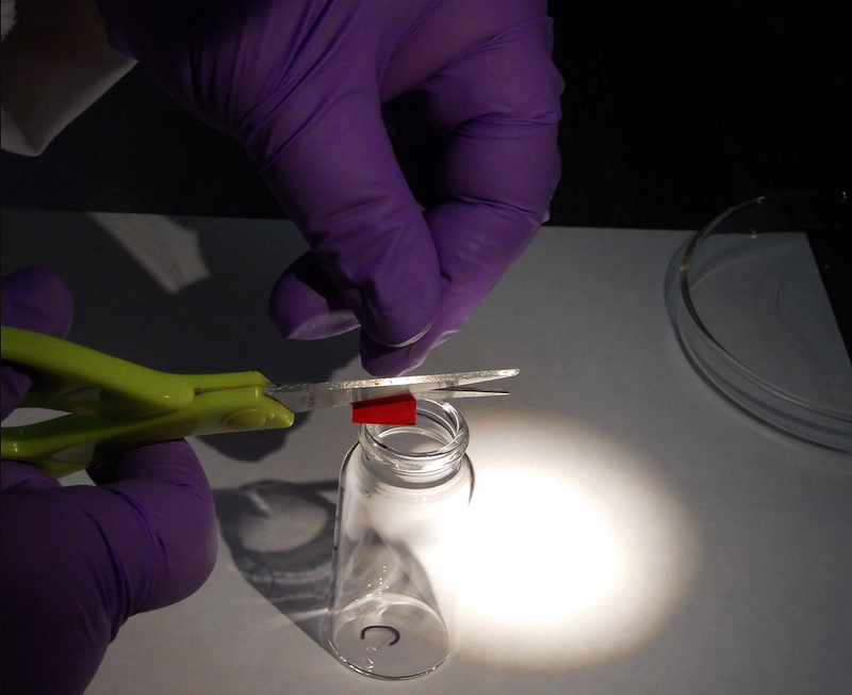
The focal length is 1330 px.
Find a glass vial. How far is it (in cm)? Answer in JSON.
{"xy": [399, 544], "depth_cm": 27.7}
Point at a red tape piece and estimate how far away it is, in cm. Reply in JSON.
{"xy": [387, 410], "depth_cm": 24.9}
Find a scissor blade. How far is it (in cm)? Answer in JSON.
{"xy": [378, 388], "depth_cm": 24.2}
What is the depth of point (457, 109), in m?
0.291
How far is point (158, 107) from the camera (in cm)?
38.9
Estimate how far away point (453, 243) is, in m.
0.287
